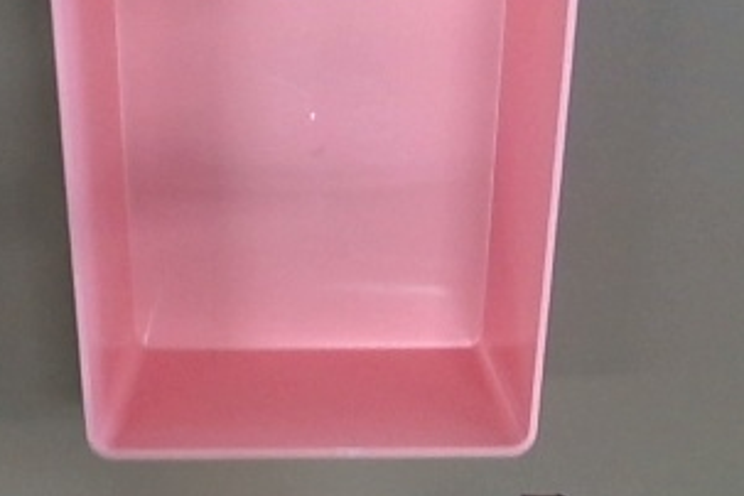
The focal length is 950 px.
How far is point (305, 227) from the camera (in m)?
0.577
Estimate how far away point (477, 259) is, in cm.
58.4
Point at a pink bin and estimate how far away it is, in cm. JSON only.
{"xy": [315, 23], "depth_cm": 53.5}
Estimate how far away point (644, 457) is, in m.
0.633
